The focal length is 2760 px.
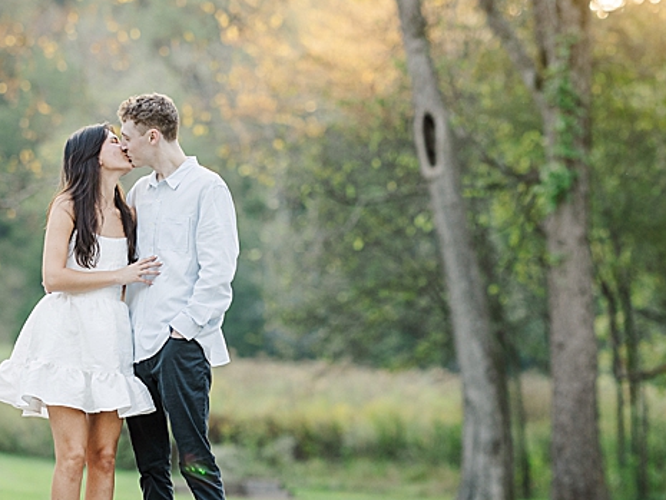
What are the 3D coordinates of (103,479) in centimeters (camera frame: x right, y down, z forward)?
(-103, 103, 1251)

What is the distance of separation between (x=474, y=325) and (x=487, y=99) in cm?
1589

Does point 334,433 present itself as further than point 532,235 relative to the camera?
Yes

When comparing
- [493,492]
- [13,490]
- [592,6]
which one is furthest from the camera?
[13,490]

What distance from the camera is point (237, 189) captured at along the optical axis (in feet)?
238

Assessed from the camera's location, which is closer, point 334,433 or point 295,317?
point 295,317

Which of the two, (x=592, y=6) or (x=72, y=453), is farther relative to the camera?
(x=592, y=6)

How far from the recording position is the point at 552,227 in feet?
118

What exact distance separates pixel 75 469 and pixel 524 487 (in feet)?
165

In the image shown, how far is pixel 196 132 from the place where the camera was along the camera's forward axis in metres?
57.9

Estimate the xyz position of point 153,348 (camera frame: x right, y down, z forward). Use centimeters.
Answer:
(-78, 43, 1215)

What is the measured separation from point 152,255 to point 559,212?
77.8 ft

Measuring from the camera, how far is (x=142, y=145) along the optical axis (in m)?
12.5

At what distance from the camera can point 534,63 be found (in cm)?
3762

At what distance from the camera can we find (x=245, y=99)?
62784mm

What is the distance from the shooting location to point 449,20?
4093 centimetres

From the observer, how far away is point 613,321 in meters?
57.0

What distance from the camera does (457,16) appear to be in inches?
1703

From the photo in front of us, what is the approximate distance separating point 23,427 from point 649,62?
24668 mm

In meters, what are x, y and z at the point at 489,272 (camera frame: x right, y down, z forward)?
(3.06, 0.45, 54.19)

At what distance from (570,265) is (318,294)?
21291 millimetres

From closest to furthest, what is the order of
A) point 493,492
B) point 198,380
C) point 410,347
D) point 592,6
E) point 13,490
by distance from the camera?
point 198,380
point 493,492
point 592,6
point 13,490
point 410,347

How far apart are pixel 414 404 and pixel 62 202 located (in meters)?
54.8
